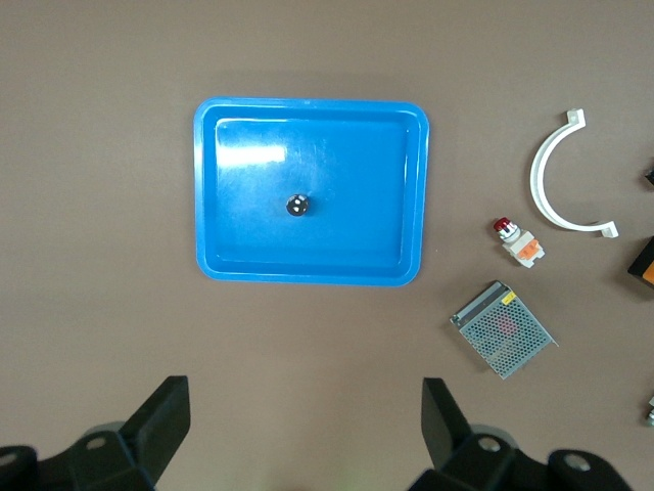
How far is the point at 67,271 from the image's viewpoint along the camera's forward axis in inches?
24.56

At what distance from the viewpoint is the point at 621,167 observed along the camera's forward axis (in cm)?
59.3

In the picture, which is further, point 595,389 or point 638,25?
point 595,389

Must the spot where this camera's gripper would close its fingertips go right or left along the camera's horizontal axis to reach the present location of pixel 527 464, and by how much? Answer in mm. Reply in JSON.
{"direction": "right", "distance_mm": 63}

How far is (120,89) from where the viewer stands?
0.579 meters

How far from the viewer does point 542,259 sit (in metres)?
0.616

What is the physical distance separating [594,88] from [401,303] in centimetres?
42.5

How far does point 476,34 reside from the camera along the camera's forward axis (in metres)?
0.563

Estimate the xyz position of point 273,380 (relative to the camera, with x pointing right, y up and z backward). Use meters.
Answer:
(-0.094, -0.214, -0.652)

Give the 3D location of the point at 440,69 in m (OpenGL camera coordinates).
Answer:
(0.160, 0.262, -0.571)

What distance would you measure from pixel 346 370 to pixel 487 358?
0.221 metres

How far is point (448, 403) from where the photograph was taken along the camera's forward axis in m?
0.129

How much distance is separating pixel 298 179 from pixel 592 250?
469 millimetres

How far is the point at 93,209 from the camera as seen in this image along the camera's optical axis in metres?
0.608

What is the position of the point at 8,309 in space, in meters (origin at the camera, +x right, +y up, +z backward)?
(-0.520, -0.096, -0.635)

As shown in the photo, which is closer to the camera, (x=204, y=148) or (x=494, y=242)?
(x=204, y=148)

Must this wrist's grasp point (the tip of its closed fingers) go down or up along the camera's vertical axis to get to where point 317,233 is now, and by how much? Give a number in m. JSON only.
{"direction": "up", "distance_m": 0.087}

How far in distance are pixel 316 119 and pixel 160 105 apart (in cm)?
23.1

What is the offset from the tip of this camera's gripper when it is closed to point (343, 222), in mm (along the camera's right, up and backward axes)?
(31, 104, -443)

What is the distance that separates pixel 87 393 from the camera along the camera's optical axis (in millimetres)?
658

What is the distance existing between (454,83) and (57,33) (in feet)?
1.895

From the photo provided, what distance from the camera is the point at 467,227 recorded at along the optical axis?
1.998 feet

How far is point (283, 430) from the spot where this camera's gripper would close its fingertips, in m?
0.563

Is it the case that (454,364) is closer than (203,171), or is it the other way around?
(203,171)

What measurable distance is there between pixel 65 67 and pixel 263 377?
0.557 metres
